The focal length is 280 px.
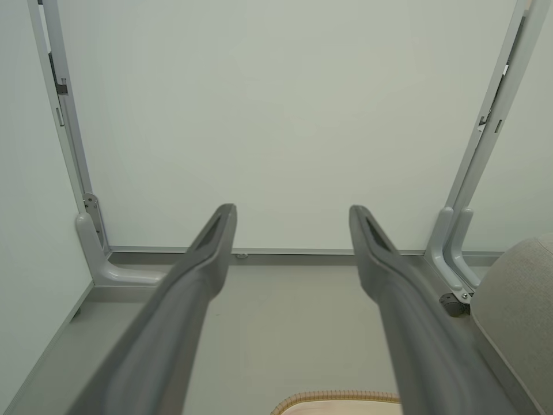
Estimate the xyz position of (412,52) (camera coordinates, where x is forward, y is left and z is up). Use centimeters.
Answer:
(60.0, -30.2, 34.3)

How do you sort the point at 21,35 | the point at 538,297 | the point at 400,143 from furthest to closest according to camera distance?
the point at 400,143
the point at 538,297
the point at 21,35

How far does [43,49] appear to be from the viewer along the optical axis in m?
0.446

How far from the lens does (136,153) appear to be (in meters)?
0.657

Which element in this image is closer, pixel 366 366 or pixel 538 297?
pixel 538 297

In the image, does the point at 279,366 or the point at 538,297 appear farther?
the point at 279,366

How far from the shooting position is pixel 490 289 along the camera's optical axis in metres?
0.570

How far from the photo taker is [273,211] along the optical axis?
764mm

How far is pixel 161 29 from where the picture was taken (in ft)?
1.778

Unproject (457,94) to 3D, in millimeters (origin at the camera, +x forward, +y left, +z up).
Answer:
(653, -437, 273)

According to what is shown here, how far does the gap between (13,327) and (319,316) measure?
60.2 centimetres

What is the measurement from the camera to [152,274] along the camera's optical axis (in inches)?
27.00

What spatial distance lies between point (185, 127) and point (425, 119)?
0.574 m

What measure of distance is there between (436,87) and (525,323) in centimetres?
52.1

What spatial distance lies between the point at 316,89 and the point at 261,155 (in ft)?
0.645

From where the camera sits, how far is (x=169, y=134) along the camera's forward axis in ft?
2.106

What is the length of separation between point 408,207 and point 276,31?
1.867ft

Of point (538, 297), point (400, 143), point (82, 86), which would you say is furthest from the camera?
point (400, 143)

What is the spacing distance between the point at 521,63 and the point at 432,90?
229 mm

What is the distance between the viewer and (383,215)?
2.616 ft

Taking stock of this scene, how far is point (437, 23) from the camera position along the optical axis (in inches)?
22.64

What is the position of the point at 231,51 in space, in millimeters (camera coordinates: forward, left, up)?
(572, 91, 321)

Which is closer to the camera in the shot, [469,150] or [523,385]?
[523,385]
